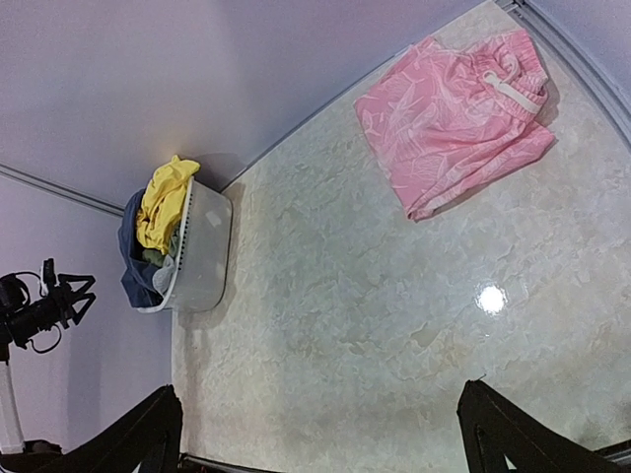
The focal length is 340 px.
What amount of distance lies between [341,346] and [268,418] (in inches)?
8.54

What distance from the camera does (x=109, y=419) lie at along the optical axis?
0.694 metres

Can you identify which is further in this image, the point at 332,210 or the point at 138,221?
the point at 138,221

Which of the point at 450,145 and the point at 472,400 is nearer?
the point at 472,400

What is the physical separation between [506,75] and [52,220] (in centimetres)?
114.6

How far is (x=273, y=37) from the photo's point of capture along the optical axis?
0.559 metres

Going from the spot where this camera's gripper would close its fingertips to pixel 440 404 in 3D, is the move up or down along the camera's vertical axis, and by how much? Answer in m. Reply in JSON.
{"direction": "down", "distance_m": 0.158}

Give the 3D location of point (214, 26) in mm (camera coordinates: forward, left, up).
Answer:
(518, 189, 386)

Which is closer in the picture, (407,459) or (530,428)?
(530,428)

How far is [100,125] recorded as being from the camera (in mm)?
672

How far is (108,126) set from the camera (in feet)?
2.232

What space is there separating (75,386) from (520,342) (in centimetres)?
97.3

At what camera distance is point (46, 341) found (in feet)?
2.149

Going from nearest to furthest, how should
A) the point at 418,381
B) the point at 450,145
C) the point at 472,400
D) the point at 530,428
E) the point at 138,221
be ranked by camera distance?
the point at 530,428
the point at 472,400
the point at 418,381
the point at 450,145
the point at 138,221

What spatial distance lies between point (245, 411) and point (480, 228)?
547 mm

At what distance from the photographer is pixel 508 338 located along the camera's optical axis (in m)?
0.333

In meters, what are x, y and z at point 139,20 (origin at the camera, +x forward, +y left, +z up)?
(0.470, 0.326, 0.395)

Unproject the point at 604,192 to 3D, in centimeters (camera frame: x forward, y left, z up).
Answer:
(28.9, -33.5, 5.0)

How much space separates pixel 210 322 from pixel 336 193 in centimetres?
44.8

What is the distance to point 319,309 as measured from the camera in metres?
0.547

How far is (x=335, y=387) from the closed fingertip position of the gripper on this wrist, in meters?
0.427

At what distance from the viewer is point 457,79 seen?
1.411 feet

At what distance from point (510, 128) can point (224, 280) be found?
0.664 meters

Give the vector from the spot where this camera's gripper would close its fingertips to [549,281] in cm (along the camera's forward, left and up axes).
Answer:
(22.4, -26.3, 0.0)

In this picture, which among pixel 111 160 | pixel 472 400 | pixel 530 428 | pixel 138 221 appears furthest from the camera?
pixel 111 160

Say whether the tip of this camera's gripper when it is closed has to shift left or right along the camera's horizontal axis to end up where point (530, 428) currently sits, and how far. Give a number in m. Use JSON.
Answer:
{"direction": "right", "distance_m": 0.050}

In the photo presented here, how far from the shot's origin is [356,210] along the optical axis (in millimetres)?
555
